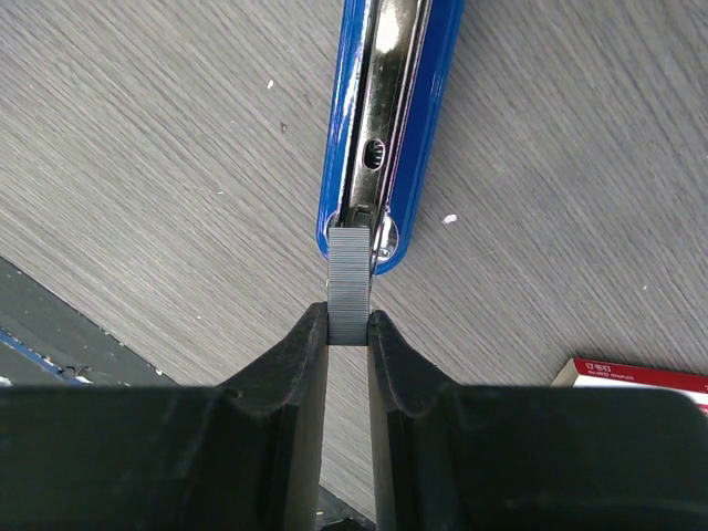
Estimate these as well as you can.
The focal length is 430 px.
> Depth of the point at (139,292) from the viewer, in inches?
8.6
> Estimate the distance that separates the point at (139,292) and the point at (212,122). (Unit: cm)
10.5
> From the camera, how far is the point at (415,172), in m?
0.140
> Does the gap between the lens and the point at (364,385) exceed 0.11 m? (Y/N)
Y.
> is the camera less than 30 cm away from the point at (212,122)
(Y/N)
Y.
